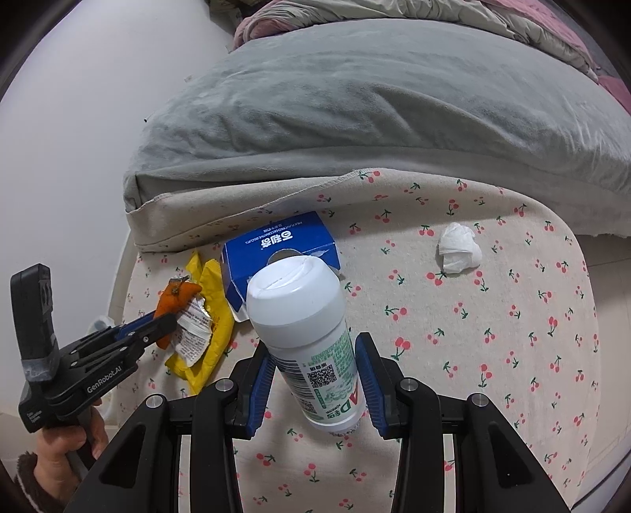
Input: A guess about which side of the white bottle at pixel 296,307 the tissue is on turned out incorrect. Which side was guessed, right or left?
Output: left
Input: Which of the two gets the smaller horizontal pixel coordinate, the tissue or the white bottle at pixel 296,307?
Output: the white bottle
